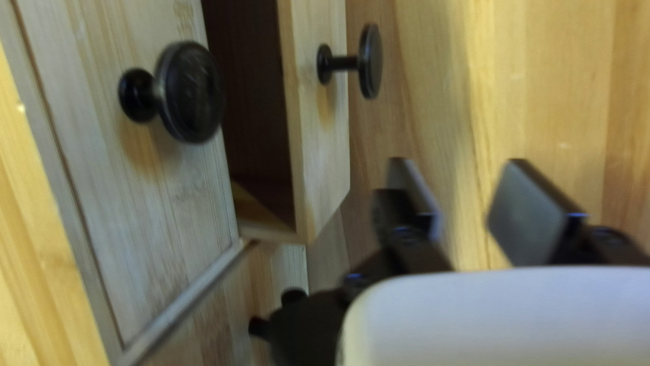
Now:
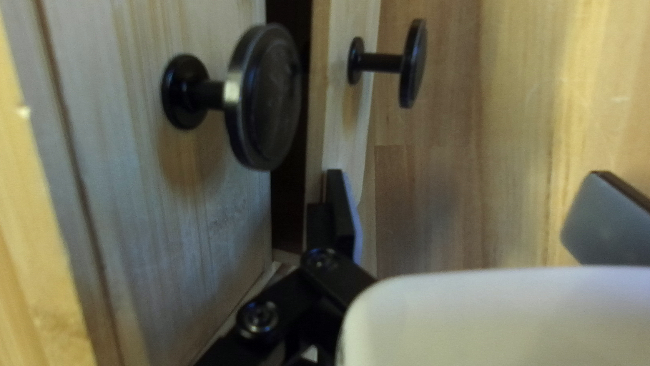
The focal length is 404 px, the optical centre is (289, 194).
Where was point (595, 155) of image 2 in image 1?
[507, 126]
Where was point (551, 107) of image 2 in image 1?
[464, 89]
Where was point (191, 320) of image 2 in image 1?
[162, 272]
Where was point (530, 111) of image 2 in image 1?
[448, 95]
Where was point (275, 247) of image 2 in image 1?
[242, 225]
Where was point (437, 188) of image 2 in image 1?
[385, 170]
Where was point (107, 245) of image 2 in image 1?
[86, 202]
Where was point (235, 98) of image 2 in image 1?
[160, 93]
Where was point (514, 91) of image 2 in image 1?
[433, 79]
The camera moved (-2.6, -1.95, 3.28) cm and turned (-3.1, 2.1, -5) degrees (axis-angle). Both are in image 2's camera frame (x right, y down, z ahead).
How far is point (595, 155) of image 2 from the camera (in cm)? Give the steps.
In image 1: (507, 126)
Lens distortion: small
With the camera's turn undone = (507, 126) rotated by (3.1, -2.1, 5) degrees = (496, 123)
Shift in x = 496 - 595 = -99 px
Pixels from centre = 496 - 289 = 207 px
Depth = (focal length * move right - pixels from centre * move ahead) / shift = (404 * (-2.6) - 207 * 3.28) / (-99) = (-1050.4 - 678.96) / (-99) = -1729.36 / (-99) = 17.5 cm
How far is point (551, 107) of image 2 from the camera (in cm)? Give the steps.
In image 1: (464, 89)
Lens distortion: small
With the camera's turn undone = (464, 89) rotated by (3.1, -2.1, 5) degrees = (458, 82)
Shift in x = 458 - 551 = -93 px
Pixels from centre = 458 - 289 = 169 px
Depth = (focal length * move right - pixels from centre * move ahead) / shift = (404 * (-2.6) - 169 * 3.28) / (-93) = (-1050.4 - 554.32) / (-93) = -1604.72 / (-93) = 17.3 cm
